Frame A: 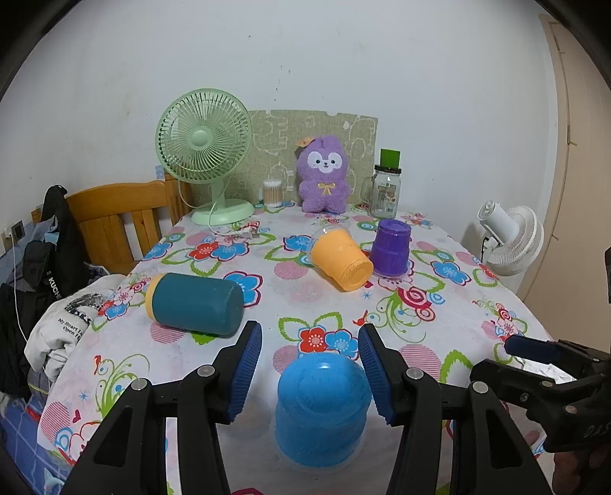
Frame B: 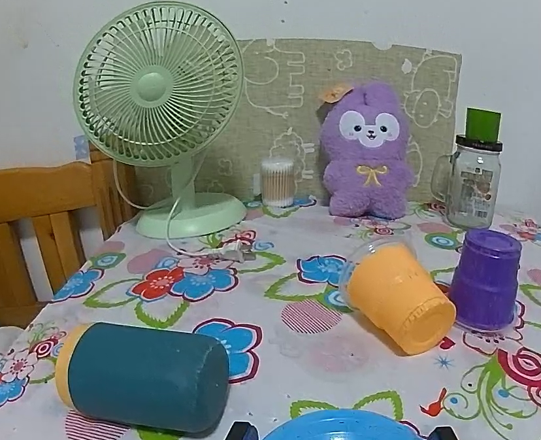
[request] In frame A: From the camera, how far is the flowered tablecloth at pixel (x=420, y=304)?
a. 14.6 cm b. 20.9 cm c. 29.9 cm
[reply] c
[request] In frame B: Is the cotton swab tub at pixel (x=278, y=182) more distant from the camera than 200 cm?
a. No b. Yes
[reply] a
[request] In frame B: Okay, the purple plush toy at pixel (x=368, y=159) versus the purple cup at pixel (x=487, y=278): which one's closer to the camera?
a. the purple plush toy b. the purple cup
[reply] b
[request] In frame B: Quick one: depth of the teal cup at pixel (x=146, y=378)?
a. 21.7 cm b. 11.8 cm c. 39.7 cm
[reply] a
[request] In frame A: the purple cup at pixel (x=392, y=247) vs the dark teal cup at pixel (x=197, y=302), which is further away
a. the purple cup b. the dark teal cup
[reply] a
